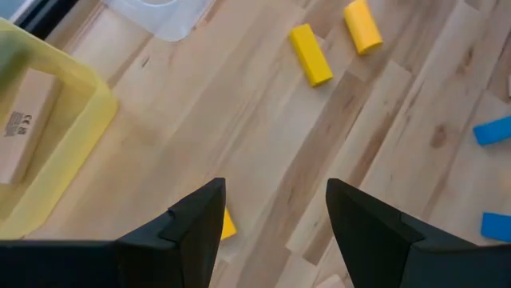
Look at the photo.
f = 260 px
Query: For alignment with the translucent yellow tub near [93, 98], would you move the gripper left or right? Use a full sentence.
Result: The translucent yellow tub near [93, 98] is positioned to the gripper's left.
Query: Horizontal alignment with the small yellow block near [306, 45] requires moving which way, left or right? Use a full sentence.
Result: To center on the small yellow block near [306, 45], the arm must translate right.
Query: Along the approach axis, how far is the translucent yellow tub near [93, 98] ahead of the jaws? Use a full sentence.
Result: The remaining forward travel before the fingers are even with the translucent yellow tub near [93, 98] is 13.2 centimeters.
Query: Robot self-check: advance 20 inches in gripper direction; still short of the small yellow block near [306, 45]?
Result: nope
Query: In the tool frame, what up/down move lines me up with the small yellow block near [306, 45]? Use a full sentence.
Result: The up/down offset of the small yellow block near [306, 45] from the tool axis, in gripper coordinates, is 6.4 centimeters up.
